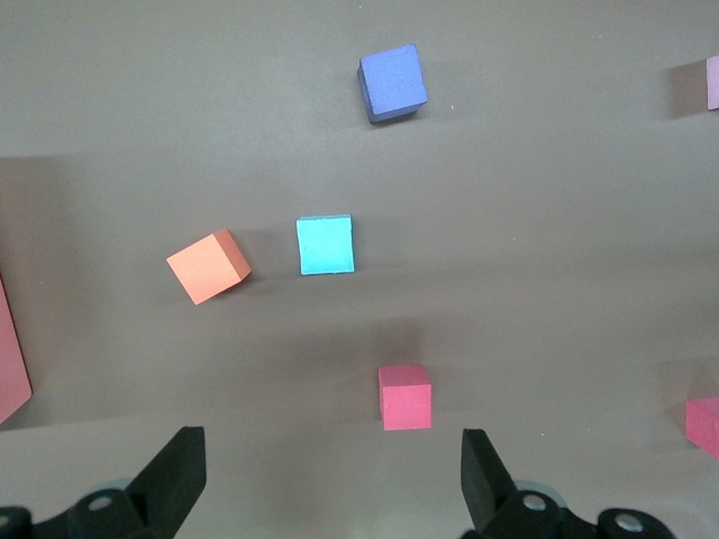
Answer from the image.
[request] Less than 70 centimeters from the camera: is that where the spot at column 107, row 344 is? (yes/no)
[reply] yes
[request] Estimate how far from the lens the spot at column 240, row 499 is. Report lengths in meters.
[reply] It's roughly 0.604 meters from the lens.
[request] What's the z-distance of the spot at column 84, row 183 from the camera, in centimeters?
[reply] Somewhere near 50.3 centimeters.
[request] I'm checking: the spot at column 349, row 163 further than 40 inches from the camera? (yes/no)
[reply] no
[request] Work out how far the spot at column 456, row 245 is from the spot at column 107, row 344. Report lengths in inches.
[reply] My estimate is 18.0 inches.
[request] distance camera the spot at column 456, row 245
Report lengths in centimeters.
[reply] It's about 54.7 centimeters away.
